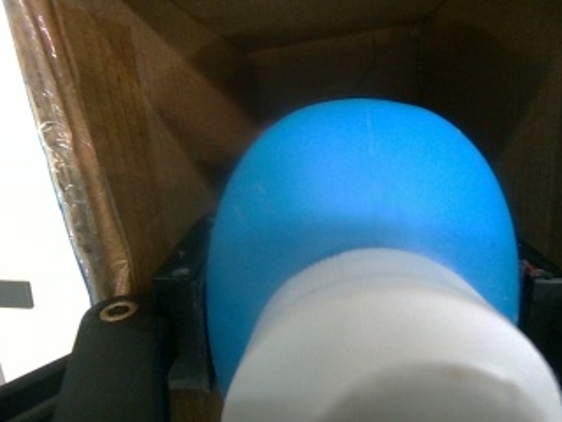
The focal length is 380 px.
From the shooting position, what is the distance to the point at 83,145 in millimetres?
73

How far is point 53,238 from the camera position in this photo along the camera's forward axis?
0.286 m

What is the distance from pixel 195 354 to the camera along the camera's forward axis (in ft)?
0.258

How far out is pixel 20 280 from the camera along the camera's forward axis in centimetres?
30.0

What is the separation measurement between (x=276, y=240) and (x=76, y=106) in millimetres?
44

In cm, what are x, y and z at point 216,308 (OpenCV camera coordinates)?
(-1.3, 2.0, 8.0)

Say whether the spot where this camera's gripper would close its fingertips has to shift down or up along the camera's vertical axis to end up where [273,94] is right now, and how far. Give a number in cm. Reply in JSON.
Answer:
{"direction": "up", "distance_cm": 7.9}

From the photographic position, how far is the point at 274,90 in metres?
0.233

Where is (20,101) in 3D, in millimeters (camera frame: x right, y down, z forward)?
(-171, -72, 260)

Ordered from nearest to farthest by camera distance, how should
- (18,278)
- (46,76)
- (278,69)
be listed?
(46,76) < (278,69) < (18,278)

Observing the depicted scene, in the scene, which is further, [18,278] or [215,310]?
[18,278]

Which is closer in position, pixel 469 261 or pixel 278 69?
pixel 469 261

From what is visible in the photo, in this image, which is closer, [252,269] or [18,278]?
[252,269]

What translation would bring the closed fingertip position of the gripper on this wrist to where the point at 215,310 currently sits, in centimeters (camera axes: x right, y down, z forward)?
(-3.0, 1.3, -3.3)

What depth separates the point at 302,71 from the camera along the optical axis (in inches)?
8.97

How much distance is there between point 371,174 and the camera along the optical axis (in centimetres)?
7.2

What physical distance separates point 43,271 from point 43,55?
27.9cm

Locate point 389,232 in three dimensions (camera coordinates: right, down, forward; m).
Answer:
(0.021, 0.004, 0.071)

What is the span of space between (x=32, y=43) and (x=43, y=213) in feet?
0.838

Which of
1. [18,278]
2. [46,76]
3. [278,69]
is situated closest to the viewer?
[46,76]

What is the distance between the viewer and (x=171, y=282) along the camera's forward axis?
76 millimetres

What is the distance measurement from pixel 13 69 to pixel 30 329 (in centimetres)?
19.4

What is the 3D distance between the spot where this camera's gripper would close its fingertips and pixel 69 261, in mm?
249

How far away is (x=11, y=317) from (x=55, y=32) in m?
0.317

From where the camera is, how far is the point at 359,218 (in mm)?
71

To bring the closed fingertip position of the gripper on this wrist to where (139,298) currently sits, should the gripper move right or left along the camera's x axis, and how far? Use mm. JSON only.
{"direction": "left", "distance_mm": 44}
